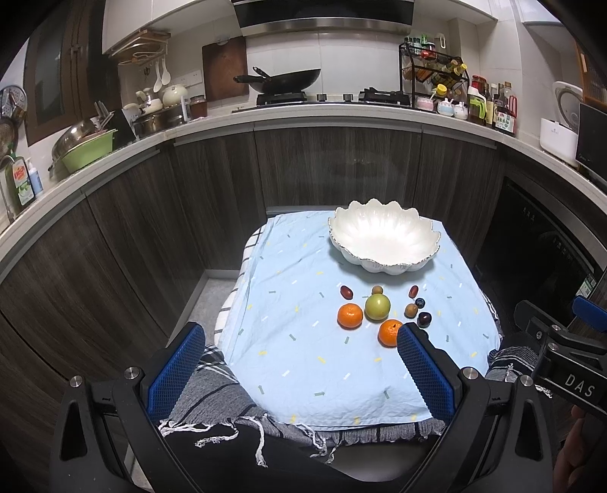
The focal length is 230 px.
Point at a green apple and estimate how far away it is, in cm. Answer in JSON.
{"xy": [378, 303], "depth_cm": 39.9}
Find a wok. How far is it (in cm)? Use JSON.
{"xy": [294, 81], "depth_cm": 77.4}
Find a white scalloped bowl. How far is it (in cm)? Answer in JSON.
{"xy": [389, 238], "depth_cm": 61.7}
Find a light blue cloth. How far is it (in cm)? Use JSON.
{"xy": [317, 374], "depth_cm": 34.1}
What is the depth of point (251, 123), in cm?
70.8
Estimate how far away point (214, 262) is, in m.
1.14
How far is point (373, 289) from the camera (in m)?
0.46
